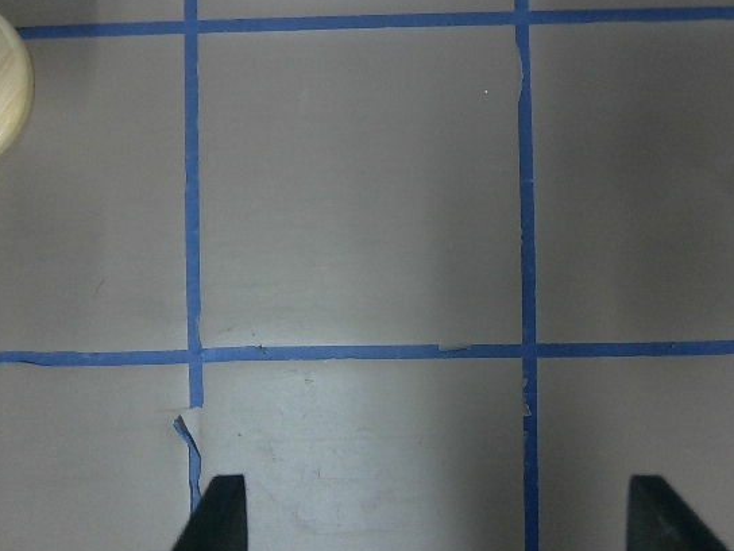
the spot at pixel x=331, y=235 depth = 45.2 cm.
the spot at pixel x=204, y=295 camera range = 45.6 cm.
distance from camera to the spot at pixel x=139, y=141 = 45.8 cm.
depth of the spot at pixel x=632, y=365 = 44.0 cm.
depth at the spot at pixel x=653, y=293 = 43.9 cm.
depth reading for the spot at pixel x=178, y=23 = 45.7 cm.
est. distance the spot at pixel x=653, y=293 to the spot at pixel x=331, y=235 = 23.3 cm.
